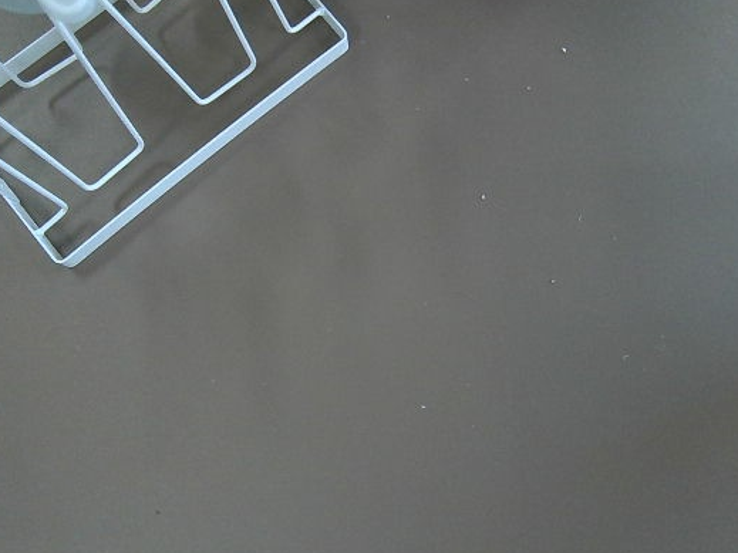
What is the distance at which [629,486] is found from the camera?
37.6 cm

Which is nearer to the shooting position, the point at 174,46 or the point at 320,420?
the point at 320,420

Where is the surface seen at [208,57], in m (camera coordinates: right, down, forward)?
(-0.103, -0.141, 0.425)

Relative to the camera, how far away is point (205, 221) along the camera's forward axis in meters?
0.408

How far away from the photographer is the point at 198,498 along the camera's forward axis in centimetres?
38.1

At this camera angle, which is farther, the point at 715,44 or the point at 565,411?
the point at 715,44

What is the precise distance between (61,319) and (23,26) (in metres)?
0.197

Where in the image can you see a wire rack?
[128, 95]

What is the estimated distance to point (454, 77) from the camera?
41.8 cm

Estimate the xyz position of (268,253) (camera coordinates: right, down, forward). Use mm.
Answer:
(-62, -14, 404)

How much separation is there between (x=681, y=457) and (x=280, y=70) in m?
0.335

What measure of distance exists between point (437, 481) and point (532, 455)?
0.186 ft

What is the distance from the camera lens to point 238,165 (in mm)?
413

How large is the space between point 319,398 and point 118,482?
12.5 cm

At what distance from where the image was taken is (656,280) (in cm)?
39.4

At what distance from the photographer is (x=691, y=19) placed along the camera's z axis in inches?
16.54

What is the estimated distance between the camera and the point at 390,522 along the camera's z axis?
376 millimetres

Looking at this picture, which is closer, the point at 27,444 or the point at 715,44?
the point at 27,444
